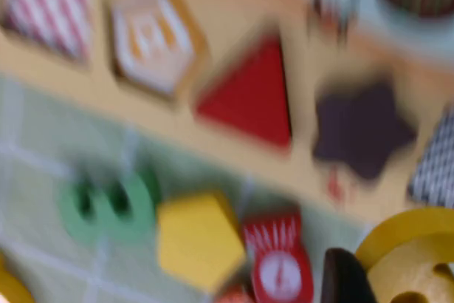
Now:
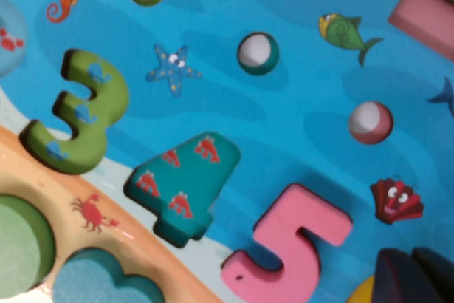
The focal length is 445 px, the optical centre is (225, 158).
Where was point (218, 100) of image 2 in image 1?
out of view
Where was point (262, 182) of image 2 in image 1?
out of view
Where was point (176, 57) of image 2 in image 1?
out of view
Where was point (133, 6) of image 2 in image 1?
out of view
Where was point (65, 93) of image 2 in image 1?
out of view
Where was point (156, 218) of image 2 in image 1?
out of view
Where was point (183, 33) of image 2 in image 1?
out of view
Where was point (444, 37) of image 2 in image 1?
out of view
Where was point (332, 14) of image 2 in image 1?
out of view
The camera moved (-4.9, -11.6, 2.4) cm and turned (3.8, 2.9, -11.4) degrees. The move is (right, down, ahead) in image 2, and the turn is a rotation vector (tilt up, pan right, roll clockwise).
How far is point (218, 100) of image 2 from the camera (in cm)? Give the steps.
In image 1: out of view, so can't triangulate
Depth ~ 13.5 cm
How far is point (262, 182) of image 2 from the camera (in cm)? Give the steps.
In image 1: out of view, so can't triangulate
Depth ~ 13.6 cm
